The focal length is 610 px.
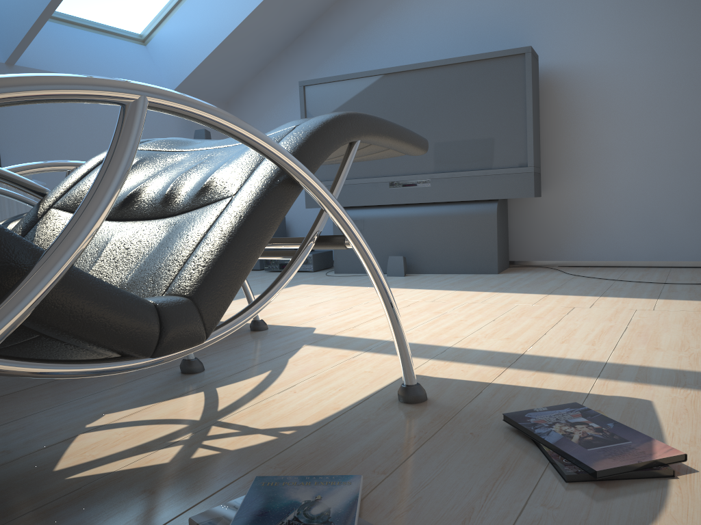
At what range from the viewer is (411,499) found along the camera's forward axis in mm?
1021

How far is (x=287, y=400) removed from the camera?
158 centimetres

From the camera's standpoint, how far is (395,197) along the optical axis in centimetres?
431

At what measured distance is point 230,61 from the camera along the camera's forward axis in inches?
197

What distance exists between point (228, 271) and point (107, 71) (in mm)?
4169

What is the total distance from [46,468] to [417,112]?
347 cm

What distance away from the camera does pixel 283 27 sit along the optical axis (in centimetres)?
491

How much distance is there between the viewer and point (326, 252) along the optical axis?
4.89m

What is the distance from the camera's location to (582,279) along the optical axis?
11.7ft

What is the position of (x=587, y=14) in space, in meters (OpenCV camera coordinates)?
(1.57, -1.64, 4.01)

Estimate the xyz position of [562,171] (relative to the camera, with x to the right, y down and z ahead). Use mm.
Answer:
(1462, -626, 4188)

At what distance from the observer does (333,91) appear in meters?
4.44

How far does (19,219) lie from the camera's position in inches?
90.6

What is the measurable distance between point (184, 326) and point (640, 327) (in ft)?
6.13

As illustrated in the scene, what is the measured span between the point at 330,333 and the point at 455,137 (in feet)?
7.18

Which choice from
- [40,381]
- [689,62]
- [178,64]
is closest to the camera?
[40,381]

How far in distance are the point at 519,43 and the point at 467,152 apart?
90cm

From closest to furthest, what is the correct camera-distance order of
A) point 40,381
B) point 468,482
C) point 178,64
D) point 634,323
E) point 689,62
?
point 468,482, point 40,381, point 634,323, point 689,62, point 178,64

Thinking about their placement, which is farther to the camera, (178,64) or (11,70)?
(178,64)

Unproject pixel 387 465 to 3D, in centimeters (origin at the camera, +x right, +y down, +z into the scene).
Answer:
(7, 39, 116)

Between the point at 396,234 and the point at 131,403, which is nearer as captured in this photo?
the point at 131,403

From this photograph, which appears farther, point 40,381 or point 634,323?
point 634,323

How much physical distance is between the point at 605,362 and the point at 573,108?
9.15 ft
